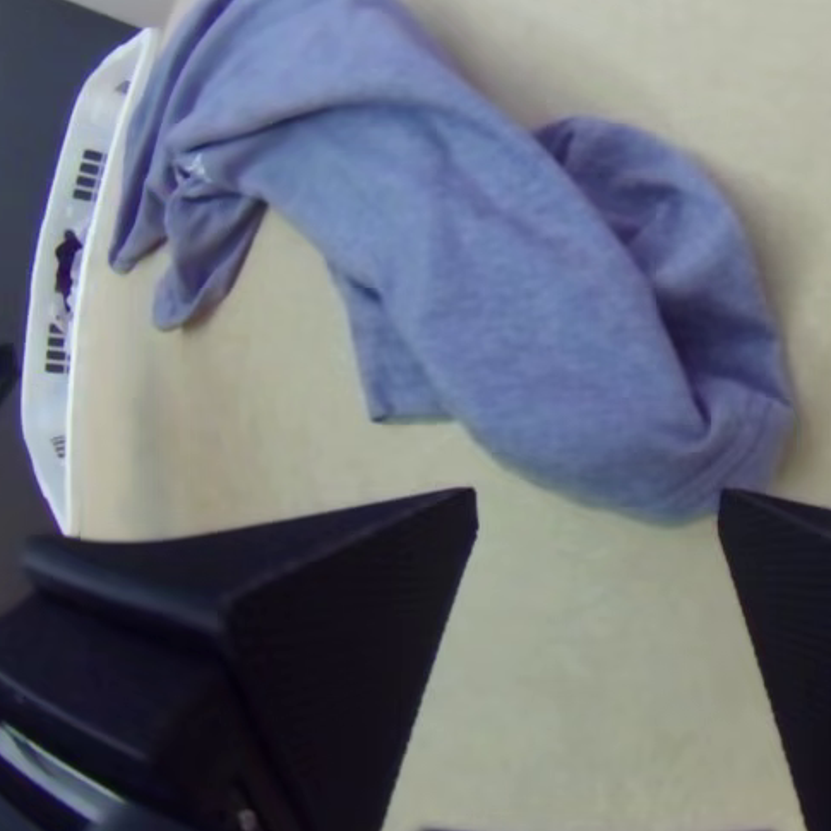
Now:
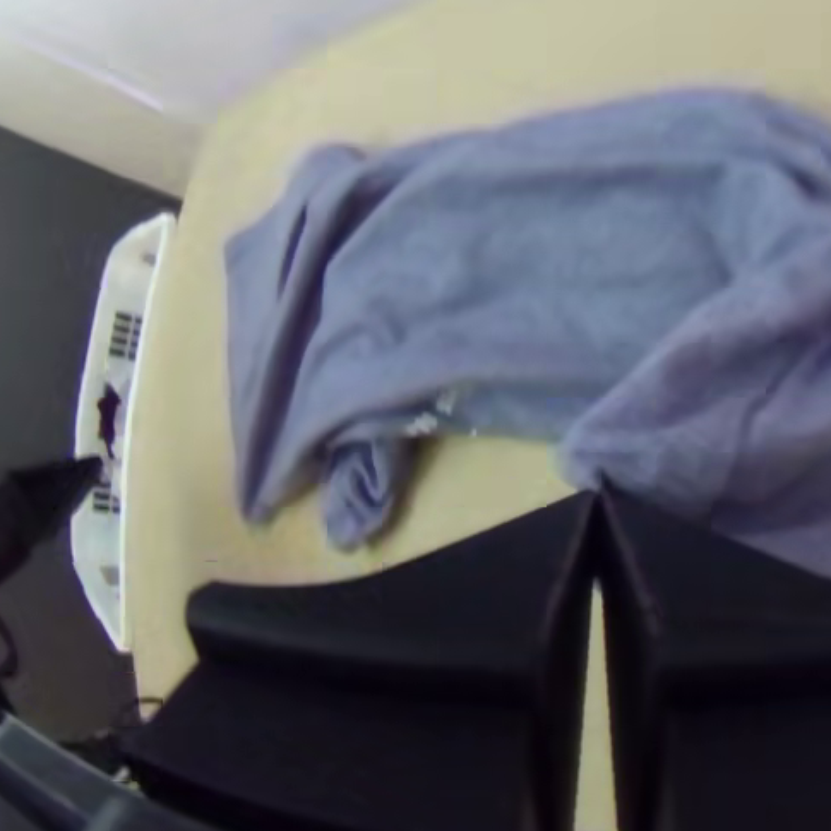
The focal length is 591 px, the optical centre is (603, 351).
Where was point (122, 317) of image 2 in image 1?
[90, 156]
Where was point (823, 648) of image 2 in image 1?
on the gripper
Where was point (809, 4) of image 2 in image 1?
out of view
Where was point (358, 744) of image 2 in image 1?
on the gripper
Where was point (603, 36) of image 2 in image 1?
out of view
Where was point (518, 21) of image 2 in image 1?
out of view
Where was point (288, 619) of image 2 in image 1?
on the gripper
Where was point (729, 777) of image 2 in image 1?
on the gripper
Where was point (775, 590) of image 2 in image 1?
on the gripper
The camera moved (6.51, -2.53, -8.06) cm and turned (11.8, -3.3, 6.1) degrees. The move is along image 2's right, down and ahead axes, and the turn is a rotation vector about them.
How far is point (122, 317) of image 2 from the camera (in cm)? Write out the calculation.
In image 1: (90, 156)
Lens distortion: too large to triangulate
Estimated depth ≈ 76.8 cm
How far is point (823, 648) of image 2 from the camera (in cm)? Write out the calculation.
In image 1: it moves with the camera, so can't triangulate
Estimated depth ≈ 3.6 cm
